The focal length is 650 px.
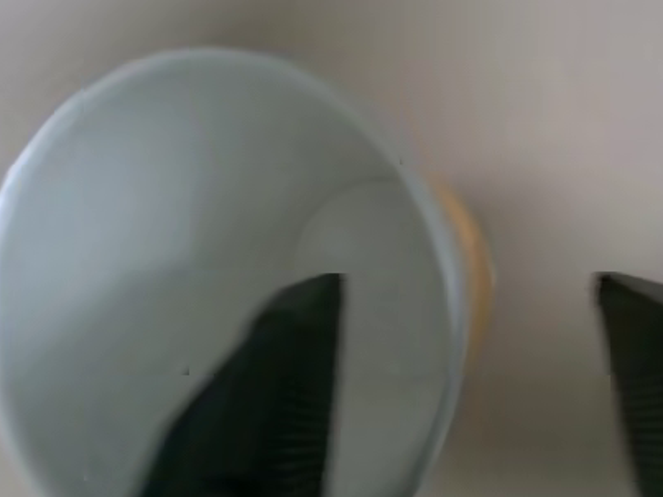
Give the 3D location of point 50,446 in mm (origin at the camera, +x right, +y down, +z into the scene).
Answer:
(-45, 32, 108)

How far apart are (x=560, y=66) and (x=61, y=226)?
115 mm

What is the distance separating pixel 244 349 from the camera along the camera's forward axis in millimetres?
77

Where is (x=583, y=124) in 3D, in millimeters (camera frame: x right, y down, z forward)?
(60, -30, 150)

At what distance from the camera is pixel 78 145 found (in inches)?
4.18

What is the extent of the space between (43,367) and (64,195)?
2.9 centimetres

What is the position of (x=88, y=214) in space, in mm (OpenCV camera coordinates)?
(-40, -6, 113)

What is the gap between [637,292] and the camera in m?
0.085

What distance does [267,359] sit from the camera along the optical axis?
7.4 cm

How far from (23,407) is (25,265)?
0.022m

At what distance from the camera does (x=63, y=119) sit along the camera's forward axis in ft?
0.337

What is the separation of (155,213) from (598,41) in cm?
10.8

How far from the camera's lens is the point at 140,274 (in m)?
0.125

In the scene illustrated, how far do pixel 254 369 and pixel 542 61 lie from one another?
0.117m

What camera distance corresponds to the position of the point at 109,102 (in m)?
0.103

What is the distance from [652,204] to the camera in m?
0.144

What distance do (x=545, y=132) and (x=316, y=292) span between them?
0.086 meters

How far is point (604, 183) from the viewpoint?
148 millimetres
